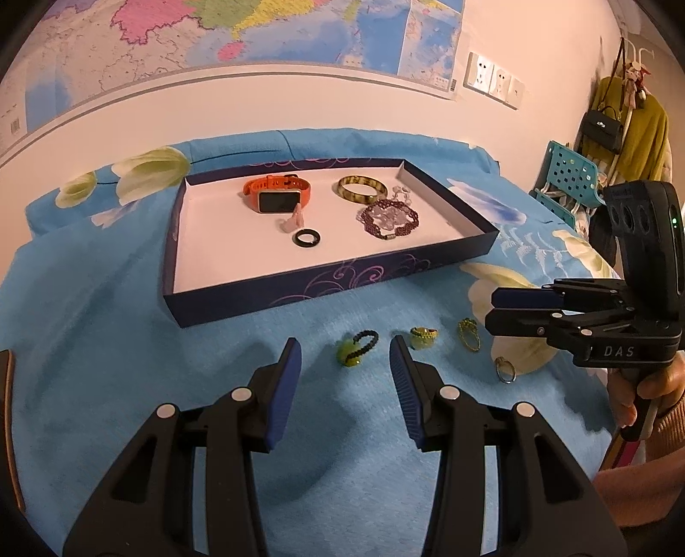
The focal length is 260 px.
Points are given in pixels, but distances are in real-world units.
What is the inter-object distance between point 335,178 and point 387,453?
30.1cm

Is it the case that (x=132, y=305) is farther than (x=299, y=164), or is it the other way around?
(x=299, y=164)

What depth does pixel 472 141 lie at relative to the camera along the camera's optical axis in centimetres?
53.2

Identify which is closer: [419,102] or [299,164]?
[299,164]

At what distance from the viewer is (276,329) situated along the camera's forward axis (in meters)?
0.161

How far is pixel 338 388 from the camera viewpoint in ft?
0.456

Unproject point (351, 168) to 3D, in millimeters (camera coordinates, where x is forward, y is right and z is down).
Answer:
(327, 9, -143)

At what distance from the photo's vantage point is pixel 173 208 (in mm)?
192

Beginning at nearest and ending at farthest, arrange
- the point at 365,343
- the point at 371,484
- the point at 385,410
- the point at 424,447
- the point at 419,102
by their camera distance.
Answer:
the point at 424,447
the point at 371,484
the point at 385,410
the point at 365,343
the point at 419,102

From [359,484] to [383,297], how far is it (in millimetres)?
129

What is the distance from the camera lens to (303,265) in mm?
206

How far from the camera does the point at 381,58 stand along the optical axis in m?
0.324

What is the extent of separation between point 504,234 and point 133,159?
1.716ft

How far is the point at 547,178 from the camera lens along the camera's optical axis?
0.748m

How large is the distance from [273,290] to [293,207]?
12.0 cm

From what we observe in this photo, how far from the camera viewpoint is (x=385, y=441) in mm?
119

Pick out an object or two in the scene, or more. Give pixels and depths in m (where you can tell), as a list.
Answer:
- box (299, 291): 0.172 m
- orange watch (278, 197): 0.242 m
- black beaded band (355, 349)
- black ring (307, 238)
- bead bracelet (389, 218)
- bangle (362, 188)

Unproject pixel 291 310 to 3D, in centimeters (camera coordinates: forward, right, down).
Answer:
(17.3, -3.6, 2.3)
